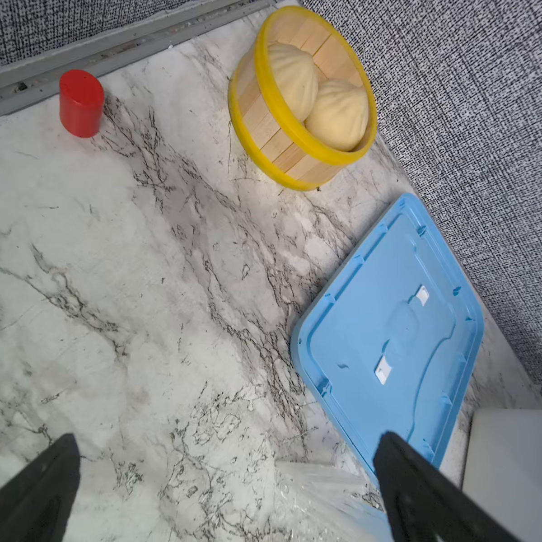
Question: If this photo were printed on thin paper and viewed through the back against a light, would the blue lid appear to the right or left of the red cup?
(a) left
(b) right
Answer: (a) left

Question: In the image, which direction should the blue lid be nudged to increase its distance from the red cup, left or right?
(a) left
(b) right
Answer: (b) right

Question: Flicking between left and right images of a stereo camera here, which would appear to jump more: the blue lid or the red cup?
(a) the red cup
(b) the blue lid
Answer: (a) the red cup

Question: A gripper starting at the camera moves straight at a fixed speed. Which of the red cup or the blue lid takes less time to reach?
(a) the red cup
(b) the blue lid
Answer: (a) the red cup

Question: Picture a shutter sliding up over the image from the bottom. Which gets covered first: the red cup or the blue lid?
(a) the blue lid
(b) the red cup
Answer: (a) the blue lid

